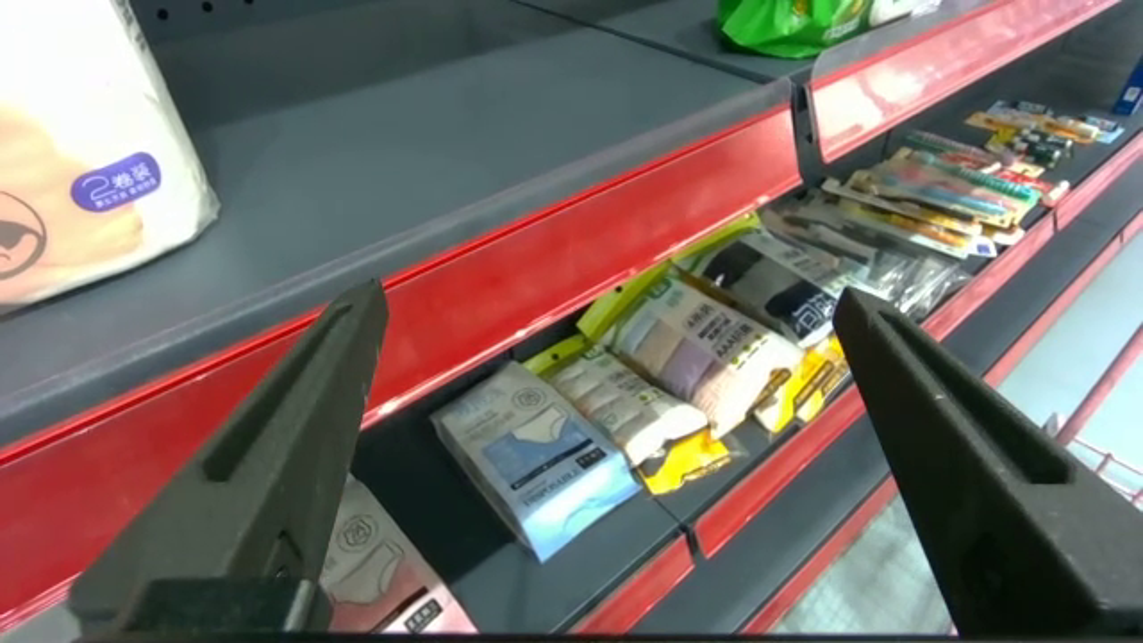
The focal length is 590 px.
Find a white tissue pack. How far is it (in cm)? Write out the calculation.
Location: (542, 461)
Edge pixels: (483, 494), (583, 416)
Apparent size = √((583 - 483)² + (494 - 416)²) = 127 px
Physical size ≈ 12.6 cm
Depth = focal length · physical size / apparent size = 590 · 12.6 / 127 = 58.5 cm
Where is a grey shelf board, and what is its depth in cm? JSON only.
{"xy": [399, 118], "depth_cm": 27.4}
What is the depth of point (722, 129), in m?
0.26
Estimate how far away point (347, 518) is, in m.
0.53
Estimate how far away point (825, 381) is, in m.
0.65
